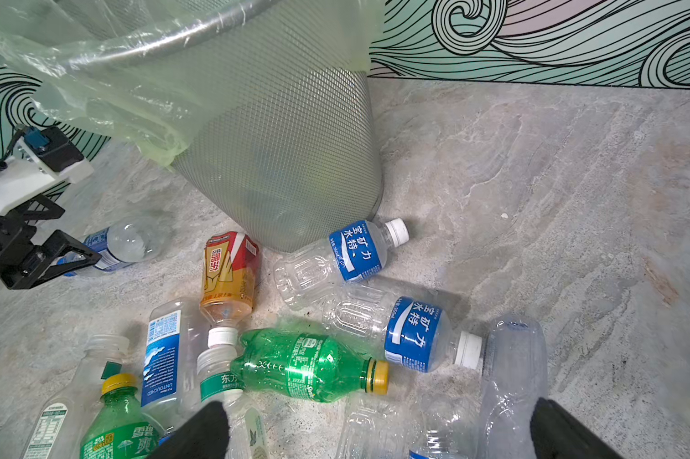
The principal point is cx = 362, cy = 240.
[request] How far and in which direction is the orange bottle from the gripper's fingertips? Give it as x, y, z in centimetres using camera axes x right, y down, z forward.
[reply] (-18.3, -4.2, 29.0)
